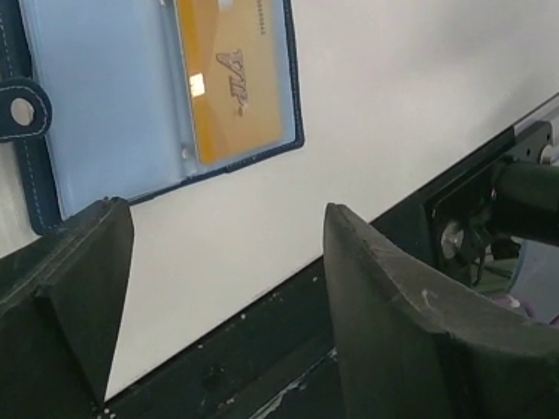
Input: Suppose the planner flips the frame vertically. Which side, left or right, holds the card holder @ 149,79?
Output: Left.
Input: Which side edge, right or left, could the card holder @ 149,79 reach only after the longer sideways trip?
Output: Right.
